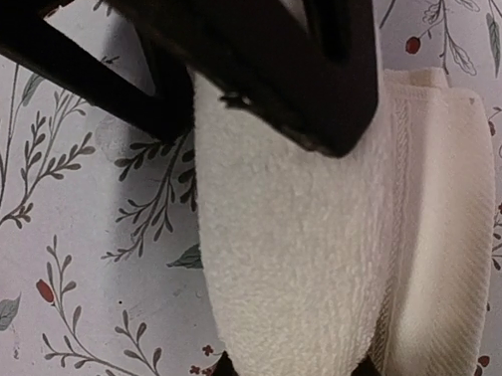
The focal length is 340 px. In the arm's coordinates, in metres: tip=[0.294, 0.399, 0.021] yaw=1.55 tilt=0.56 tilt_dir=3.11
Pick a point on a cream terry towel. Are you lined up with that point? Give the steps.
Cream terry towel: at (323, 248)
Where the gripper would land: (294, 321)
Error right in the picture ≈ 0.005 m
Error up in the picture ≈ 0.033 m
Picture right, in the arm's axes = (cos(yaw), sin(yaw)) = (cos(1.55), sin(1.55)) = (0.021, 1.000)
Picture up, in the arm's axes = (-sin(yaw), cos(yaw)) = (-1.000, 0.021)
Move = error right × picture right + error up × picture up = 0.005 × (0.021, 1.000) + 0.033 × (-1.000, 0.021) = (-0.033, 0.006) m
Goal = tip + move = (0.294, 0.399) + (-0.033, 0.006) = (0.261, 0.405) m
Distance to move = √((-0.033)² + 0.006²) = 0.034 m
Lined up (within 0.02 m)? 0.034 ≥ 0.02, so no
